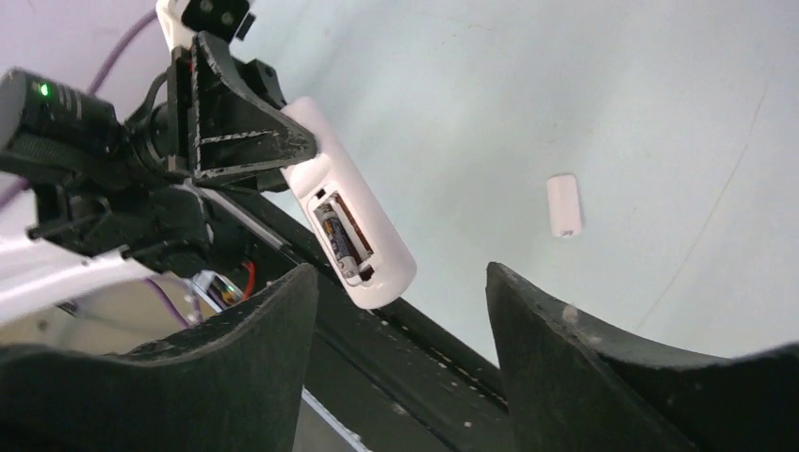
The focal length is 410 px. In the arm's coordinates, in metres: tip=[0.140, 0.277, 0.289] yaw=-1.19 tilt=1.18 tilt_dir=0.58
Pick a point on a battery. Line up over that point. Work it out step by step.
Battery: at (325, 214)
Spot straight below the gripper: (521, 311)
Gap right in the image ≈ -0.077 m
Gap up in the image ≈ 0.047 m
Image right, in the arm's axes = (cos(yaw), sin(yaw)) = (cos(-1.19), sin(-1.19)) = (0.372, -0.928)
Image up, in the arm's axes = (-sin(yaw), cos(yaw)) = (0.928, 0.372)
Move = gap right × image right + gap up × image up = -0.077 × (0.372, -0.928) + 0.047 × (0.928, 0.372) = (0.015, 0.089) m
Target = tip + move = (0.140, 0.277) + (0.015, 0.089) = (0.155, 0.366) m
Length of the move = √(0.015² + 0.089²) = 0.090 m
Lined up before the move (within 0.02 m)? 0.090 ≥ 0.02, so no
